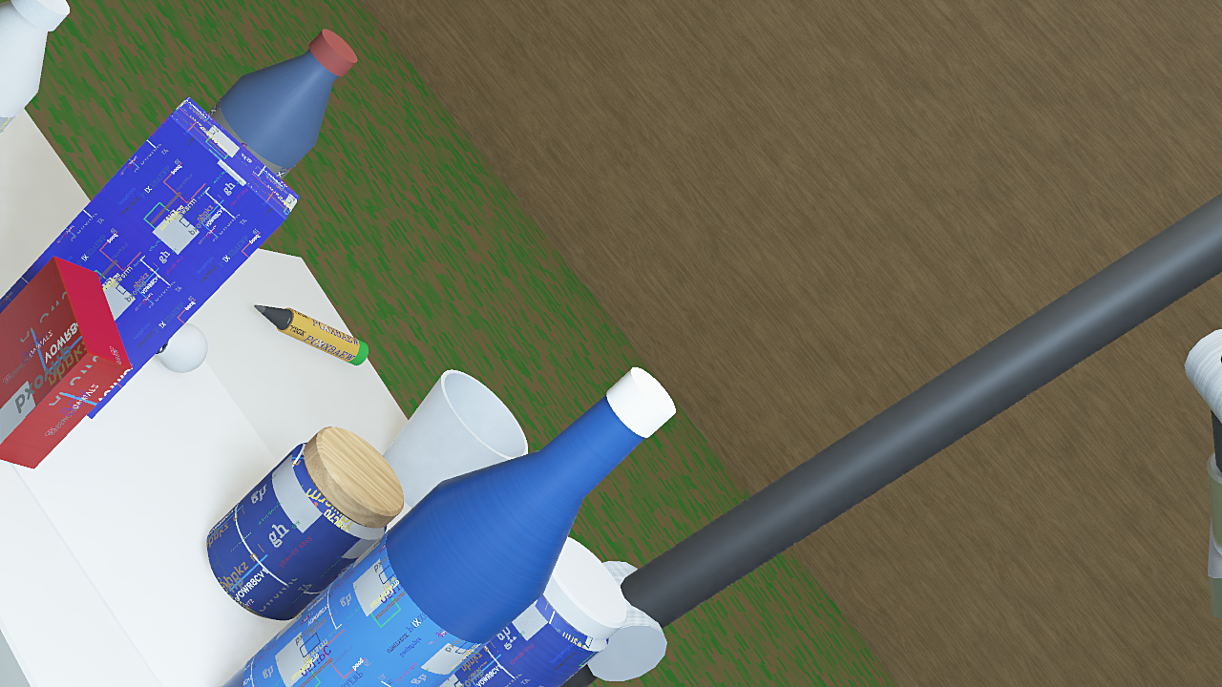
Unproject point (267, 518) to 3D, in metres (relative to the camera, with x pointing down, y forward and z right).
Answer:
(0.099, 1.101, -0.194)

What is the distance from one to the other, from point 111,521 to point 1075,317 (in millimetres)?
572

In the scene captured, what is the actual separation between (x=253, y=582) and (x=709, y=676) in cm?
244.0

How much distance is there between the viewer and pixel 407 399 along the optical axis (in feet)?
10.93

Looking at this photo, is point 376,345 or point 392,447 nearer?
point 392,447

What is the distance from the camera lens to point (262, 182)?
109.5 centimetres

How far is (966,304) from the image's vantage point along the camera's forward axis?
413.1cm

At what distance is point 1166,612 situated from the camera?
13.022 ft

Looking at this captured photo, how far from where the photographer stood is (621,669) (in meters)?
1.23

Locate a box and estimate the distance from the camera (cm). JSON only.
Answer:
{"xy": [170, 230], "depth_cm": 109.1}

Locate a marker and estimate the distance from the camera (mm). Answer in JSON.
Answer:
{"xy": [316, 334], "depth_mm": 1415}

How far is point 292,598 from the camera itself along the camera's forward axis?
3.667ft

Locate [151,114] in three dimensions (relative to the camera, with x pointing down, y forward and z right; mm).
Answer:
(-395, 3359, -792)

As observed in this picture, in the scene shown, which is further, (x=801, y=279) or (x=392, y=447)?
(x=801, y=279)

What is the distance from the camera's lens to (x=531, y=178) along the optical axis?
4.54m

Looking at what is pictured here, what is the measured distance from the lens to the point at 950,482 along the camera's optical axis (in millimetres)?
4146

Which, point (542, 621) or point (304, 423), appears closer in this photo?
point (542, 621)

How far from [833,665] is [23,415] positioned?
122.33 inches

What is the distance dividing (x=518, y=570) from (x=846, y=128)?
11.113 ft
